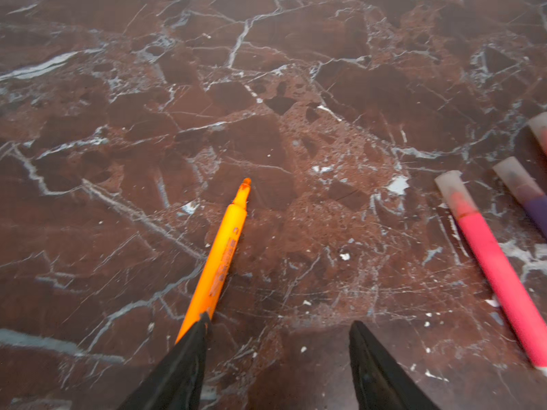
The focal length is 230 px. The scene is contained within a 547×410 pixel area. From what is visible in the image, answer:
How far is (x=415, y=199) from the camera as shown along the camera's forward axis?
0.189 m

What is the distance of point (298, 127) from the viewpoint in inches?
8.48

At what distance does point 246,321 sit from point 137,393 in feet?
0.307

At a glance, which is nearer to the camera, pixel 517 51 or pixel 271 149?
pixel 271 149

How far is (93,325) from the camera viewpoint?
149mm

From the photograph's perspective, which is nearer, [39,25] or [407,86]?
[407,86]

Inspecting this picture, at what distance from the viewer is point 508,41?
0.907 ft

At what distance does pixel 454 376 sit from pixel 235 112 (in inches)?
9.77

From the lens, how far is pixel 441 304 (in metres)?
0.157

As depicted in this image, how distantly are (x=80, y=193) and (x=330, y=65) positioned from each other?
262 mm

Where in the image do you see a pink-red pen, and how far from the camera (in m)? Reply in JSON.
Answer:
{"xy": [498, 270], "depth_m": 0.155}

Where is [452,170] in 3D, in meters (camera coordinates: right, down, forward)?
(0.146, -0.026, 0.184)

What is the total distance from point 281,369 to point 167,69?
0.274 metres

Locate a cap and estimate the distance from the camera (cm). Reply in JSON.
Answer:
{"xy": [461, 196], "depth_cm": 17.7}

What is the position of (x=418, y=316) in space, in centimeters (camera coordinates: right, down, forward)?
(9.8, 7.0, 15.4)

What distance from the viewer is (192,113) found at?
219 millimetres

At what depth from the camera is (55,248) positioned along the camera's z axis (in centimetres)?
16.8

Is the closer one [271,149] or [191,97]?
[271,149]

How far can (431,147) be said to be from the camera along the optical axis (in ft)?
0.689
